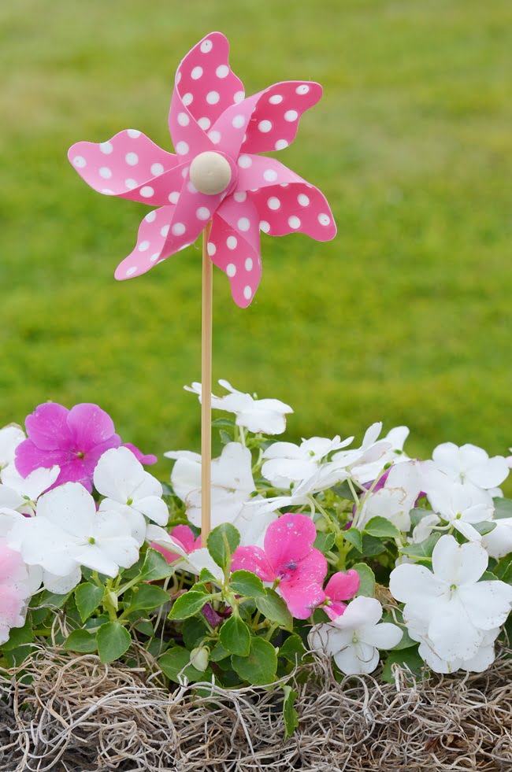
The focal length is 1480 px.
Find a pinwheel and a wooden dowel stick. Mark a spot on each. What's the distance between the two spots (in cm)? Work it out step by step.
Pinwheel: pixel (214, 178), depth ≈ 60.8 cm
Wooden dowel stick: pixel (205, 392), depth ≈ 63.8 cm
Difference in the image plane ≈ 8.9 cm
Depth difference = 63.8 − 60.8 = 3.0 cm
Total distance = √(difference in the image plane² + depth difference²) = √(8.9² + 3.0²) = 9.4 cm
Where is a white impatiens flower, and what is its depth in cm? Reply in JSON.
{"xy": [75, 536], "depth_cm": 61.1}
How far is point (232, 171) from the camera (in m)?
0.616
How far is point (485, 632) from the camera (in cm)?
60.6
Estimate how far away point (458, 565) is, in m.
0.604
